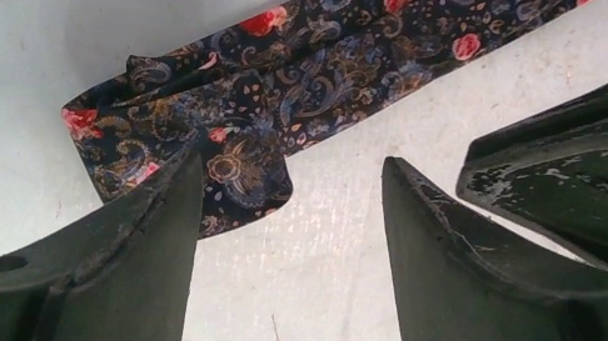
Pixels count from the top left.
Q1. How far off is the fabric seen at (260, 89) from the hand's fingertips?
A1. Around 2.9 cm, I'd say.

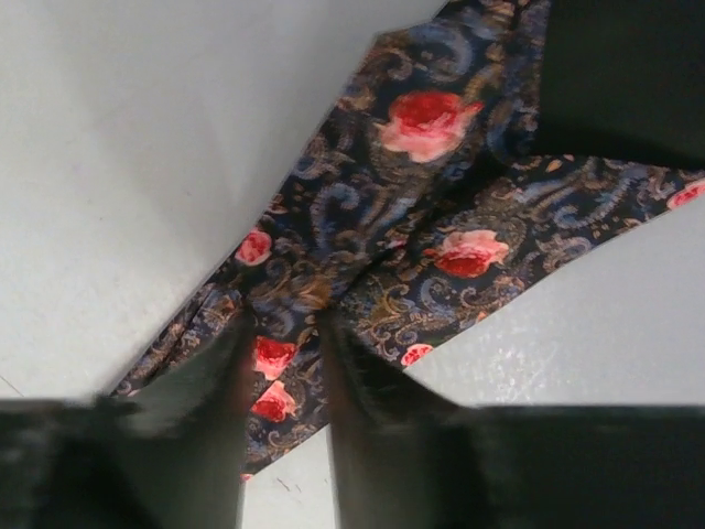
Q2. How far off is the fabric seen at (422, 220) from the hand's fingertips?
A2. Around 5.2 cm, I'd say.

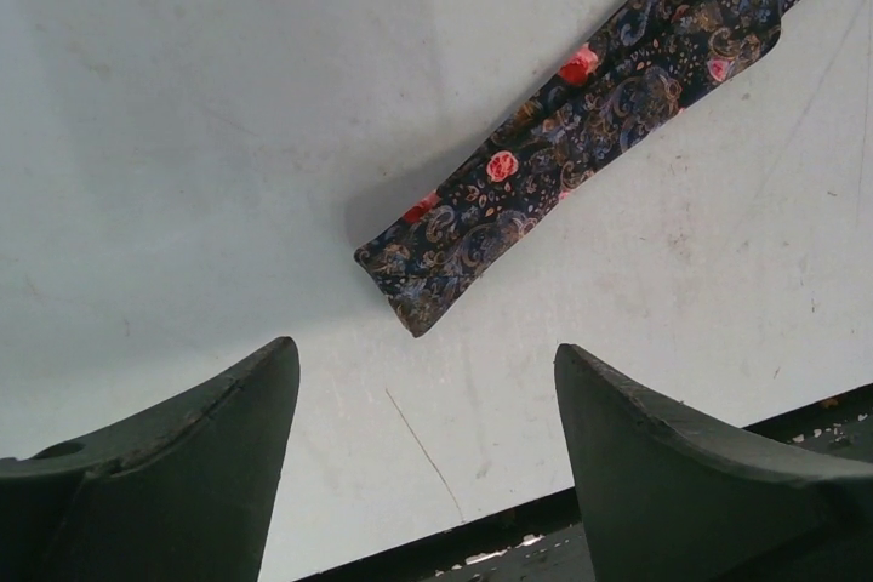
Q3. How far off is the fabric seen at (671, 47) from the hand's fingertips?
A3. Around 16.7 cm, I'd say.

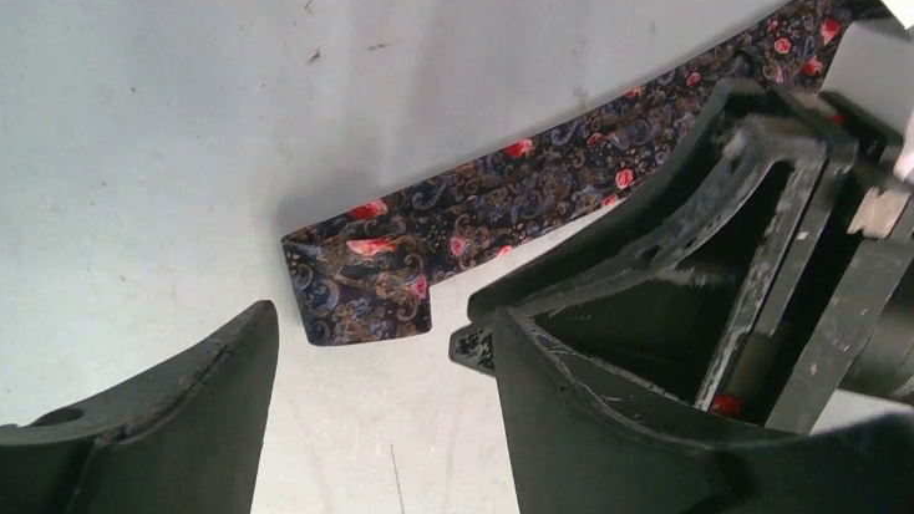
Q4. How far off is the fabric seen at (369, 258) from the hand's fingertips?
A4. Around 6.5 cm, I'd say.

